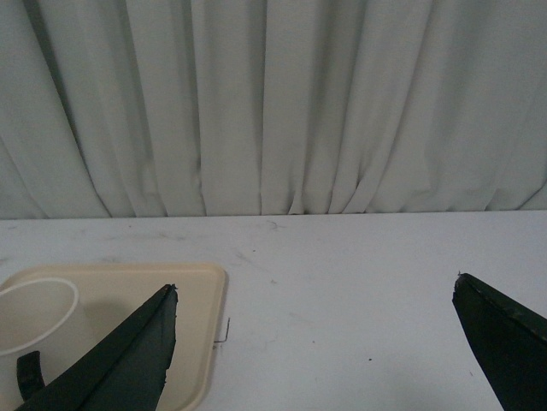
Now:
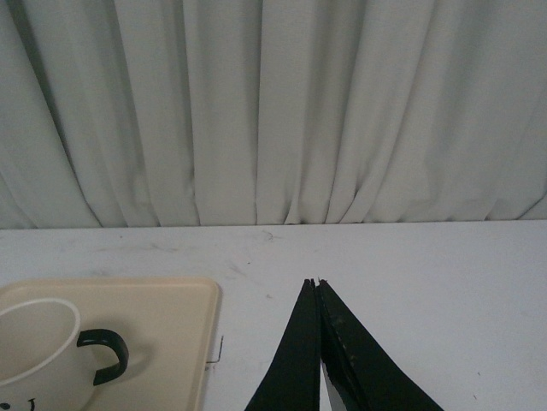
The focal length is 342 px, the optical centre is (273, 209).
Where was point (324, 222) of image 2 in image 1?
[327, 212]
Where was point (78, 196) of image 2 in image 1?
[89, 187]
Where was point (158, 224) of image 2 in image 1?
[165, 214]
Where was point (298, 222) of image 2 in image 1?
[302, 212]
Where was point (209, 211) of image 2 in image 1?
[215, 201]
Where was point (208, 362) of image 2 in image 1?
[215, 342]
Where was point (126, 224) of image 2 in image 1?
[135, 214]
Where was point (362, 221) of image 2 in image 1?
[365, 211]
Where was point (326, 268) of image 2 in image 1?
[329, 256]
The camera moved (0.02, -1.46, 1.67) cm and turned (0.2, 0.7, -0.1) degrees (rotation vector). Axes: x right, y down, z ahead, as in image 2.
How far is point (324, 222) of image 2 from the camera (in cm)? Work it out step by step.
In image 1: (327, 212)
Lens distortion: small
Corrected for the turn = (327, 212) rotated by (-0.2, -0.7, 0.1) degrees = (323, 213)
Parallax in y = 213 - 222 = -9 px, too small to triangulate
Estimated depth ≈ 62.8 cm
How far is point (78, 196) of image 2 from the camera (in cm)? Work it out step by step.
In image 1: (89, 187)
Lens distortion: small
Corrected for the turn = (89, 187) rotated by (-0.2, -0.7, 0.1) degrees = (84, 188)
Parallax in y = 188 - 196 = -8 px, too small to triangulate
Estimated depth ≈ 56.3 cm
